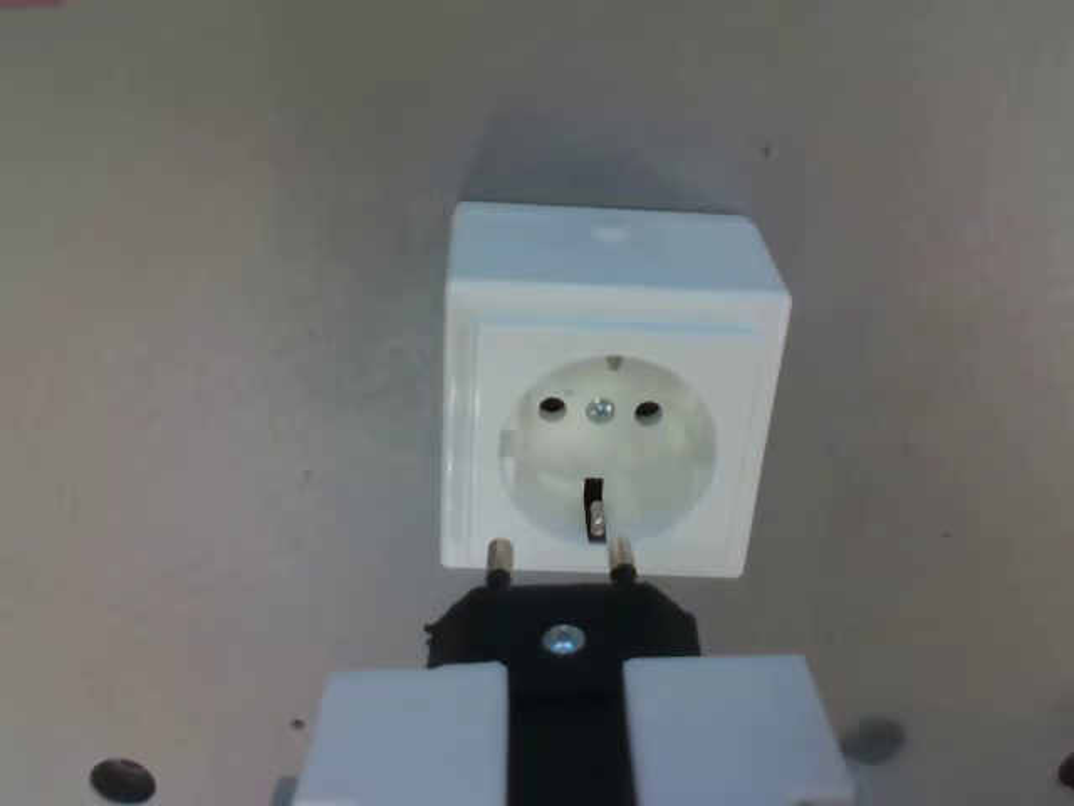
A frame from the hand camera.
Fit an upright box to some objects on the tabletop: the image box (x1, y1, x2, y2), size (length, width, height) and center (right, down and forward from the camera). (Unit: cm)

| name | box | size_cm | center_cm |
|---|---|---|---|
| white power socket | [441, 203, 790, 576] | [5.9, 5.8, 5.2] | [1.2, -0.5, 20.5] |

